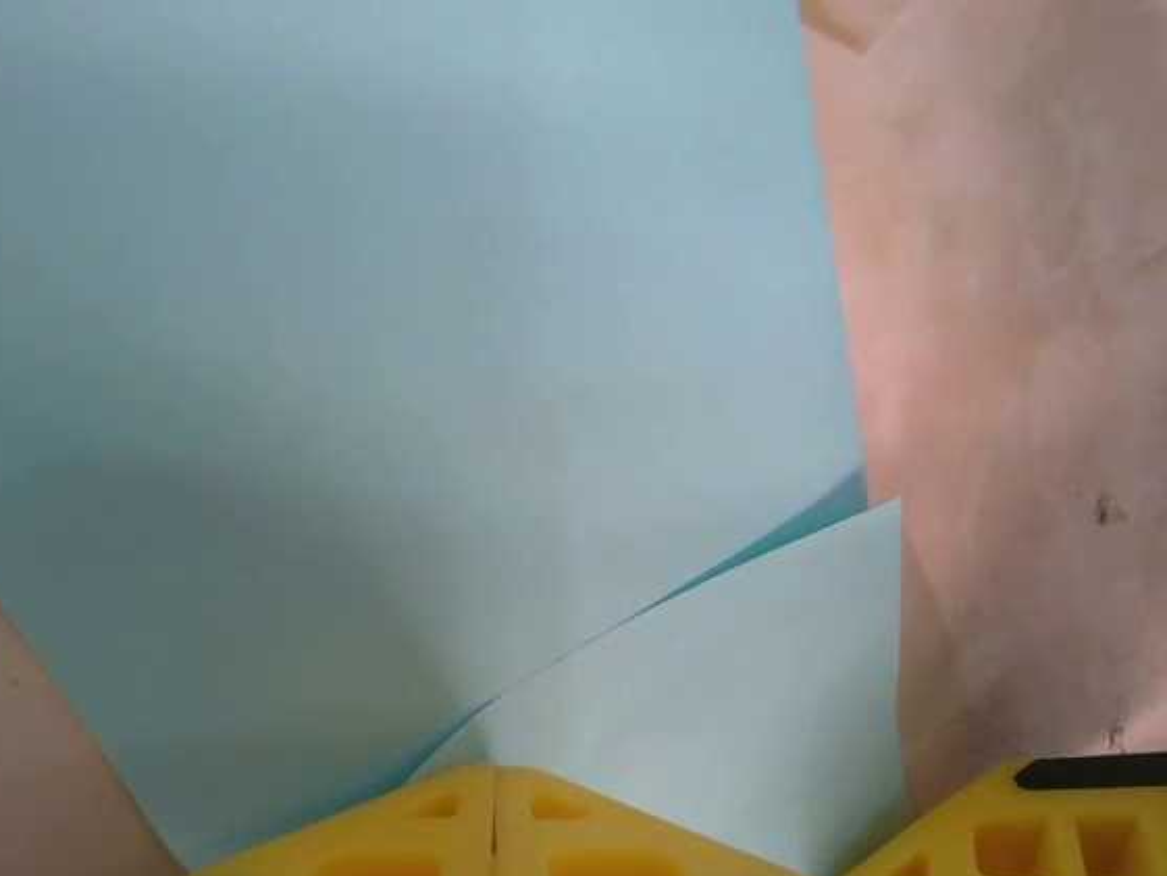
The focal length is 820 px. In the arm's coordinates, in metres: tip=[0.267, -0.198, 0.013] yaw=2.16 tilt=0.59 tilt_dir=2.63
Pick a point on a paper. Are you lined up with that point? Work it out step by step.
Paper: pixel (327, 354)
Where the gripper would land: (479, 790)
Offset right in the picture ≈ -0.017 m
Offset up in the picture ≈ 0.051 m
Picture right, in the arm's axes = (cos(yaw), sin(yaw)) = (cos(2.16), sin(2.16)) = (-0.556, 0.831)
Picture up, in the arm's axes = (-sin(yaw), cos(yaw)) = (-0.831, -0.556)
Move = offset right × picture right + offset up × picture up = -0.017 × (-0.556, 0.831) + 0.051 × (-0.831, -0.556) = (-0.033, -0.042) m
Goal = tip + move = (0.267, -0.198) + (-0.033, -0.042) = (0.234, -0.240) m
Distance to move = √((-0.033)² + (-0.042)²) = 0.053 m
Lined up (within 0.02 m)? 0.053 ≥ 0.02, so no
